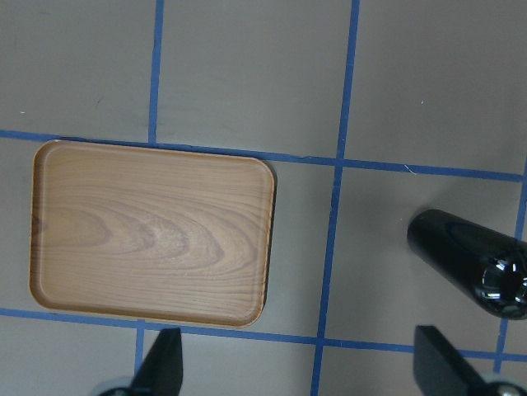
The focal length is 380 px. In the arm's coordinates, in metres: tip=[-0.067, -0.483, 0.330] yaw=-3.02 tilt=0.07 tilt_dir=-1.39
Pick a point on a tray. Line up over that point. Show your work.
Tray: pixel (145, 233)
Going straight down, the gripper lands at: (278, 231)
Offset right in the image ≈ -0.176 m
Offset up in the image ≈ 0.001 m
Image right, in the arm's axes = (cos(yaw), sin(yaw)) = (cos(-3.02), sin(-3.02)) = (-0.993, -0.121)
Image up, in the arm's axes = (-sin(yaw), cos(yaw)) = (0.121, -0.993)
Move = offset right · image right + offset up · image up = -0.176 · (-0.993, -0.121) + 0.001 · (0.121, -0.993) = (0.175, 0.020) m
Target = tip + move = (-0.067, -0.483) + (0.175, 0.020) = (0.108, -0.463) m
Length of the move = √(0.175² + 0.020²) = 0.176 m
Lined up to begin with (within 0.02 m)? 0.176 ≥ 0.02, so no
